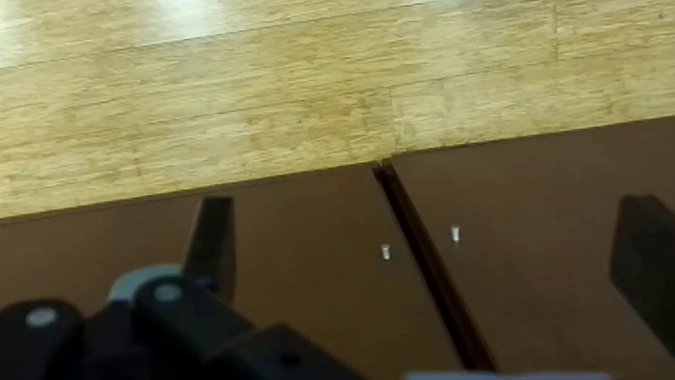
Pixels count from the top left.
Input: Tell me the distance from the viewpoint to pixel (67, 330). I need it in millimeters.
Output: approx. 105 mm
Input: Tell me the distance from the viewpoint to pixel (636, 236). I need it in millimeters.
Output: approx. 157 mm
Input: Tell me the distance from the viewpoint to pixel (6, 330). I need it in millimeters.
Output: approx. 104 mm
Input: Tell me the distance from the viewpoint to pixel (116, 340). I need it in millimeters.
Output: approx. 112 mm
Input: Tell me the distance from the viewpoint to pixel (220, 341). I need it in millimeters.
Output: approx. 101 mm
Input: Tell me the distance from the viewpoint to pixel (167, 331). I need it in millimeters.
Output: approx. 107 mm
